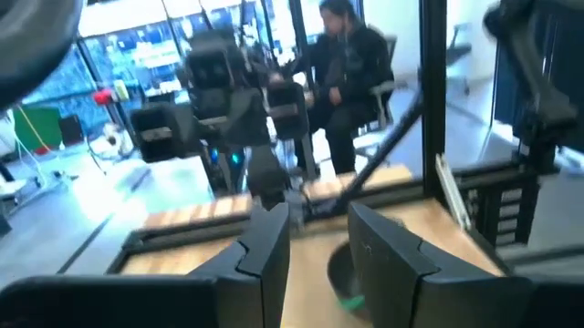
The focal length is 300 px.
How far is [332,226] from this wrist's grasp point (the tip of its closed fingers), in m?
0.56

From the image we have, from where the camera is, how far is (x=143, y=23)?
4061 millimetres

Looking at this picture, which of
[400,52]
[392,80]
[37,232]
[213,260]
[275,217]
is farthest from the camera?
[400,52]

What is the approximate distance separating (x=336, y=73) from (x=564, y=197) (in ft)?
5.31

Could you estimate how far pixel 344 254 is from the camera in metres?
0.49

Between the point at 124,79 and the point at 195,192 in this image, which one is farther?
the point at 124,79

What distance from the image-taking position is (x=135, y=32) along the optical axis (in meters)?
4.07

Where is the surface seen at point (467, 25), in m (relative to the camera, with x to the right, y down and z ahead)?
(1.932, -1.579, 3.250)

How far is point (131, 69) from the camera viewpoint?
4.21m

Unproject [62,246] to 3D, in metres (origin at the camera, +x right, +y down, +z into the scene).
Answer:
(-1.932, 0.665, 2.441)

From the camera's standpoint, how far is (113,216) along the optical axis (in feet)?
8.97

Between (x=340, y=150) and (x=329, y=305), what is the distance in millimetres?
1681

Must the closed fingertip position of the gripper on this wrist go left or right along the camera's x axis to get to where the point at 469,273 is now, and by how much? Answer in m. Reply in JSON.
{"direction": "right", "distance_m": 0.025}

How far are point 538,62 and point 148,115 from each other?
72.9cm

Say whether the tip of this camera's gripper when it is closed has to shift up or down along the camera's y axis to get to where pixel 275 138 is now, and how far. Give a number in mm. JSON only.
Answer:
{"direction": "up", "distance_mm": 52}

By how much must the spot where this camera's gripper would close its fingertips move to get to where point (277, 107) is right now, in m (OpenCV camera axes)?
(-0.028, -0.084, 0.218)

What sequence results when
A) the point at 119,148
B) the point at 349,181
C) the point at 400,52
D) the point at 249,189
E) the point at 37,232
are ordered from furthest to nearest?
the point at 119,148 → the point at 400,52 → the point at 37,232 → the point at 349,181 → the point at 249,189

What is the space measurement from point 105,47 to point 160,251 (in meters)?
4.52

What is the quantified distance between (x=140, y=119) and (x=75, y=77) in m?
5.04

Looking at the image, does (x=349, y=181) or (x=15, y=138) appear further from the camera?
(x=15, y=138)

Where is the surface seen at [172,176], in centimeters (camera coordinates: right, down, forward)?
(-136.0, 10.6, 331.7)

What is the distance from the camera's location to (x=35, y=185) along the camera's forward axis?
369.9 centimetres

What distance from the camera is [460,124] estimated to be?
3057 mm

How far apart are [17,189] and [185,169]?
1980 millimetres

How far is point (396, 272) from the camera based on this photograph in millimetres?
68

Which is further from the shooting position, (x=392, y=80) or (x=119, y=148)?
(x=119, y=148)

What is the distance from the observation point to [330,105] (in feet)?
6.79
